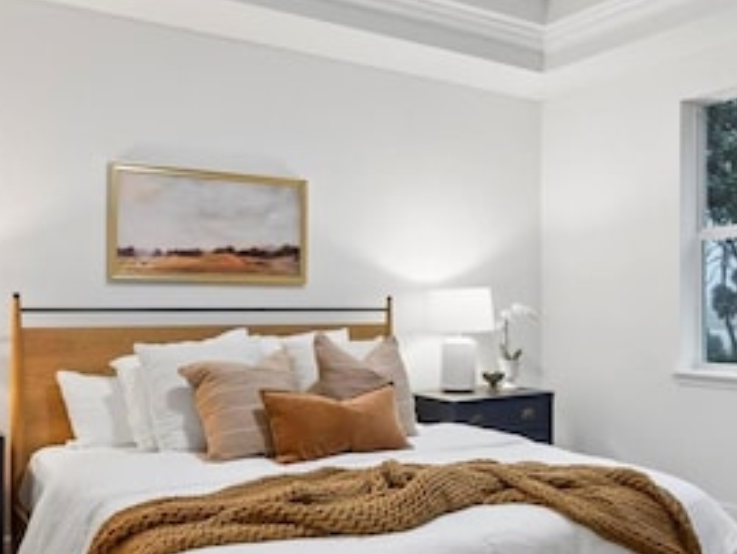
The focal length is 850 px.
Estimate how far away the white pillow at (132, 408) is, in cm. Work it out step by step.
Opposite edges: (123, 355), (146, 450)
Real span: about 38.4 cm
Span in the image = sqrt((146 - 123)^2 + (450 - 355)^2) = 98 px
Depth = focal length * real span / span in the image = 850 * 38.4 / 98 = 333.1 cm
